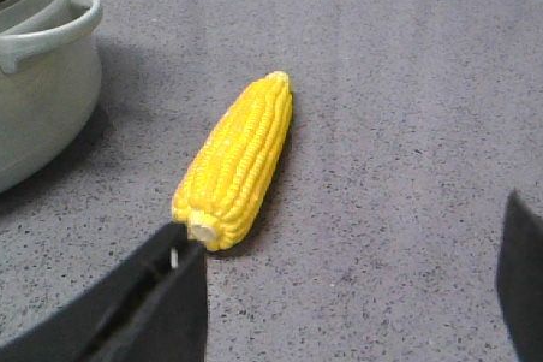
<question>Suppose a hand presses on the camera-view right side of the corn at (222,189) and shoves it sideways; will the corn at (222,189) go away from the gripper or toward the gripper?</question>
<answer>away from the gripper</answer>
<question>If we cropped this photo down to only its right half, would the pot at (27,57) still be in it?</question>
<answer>no</answer>
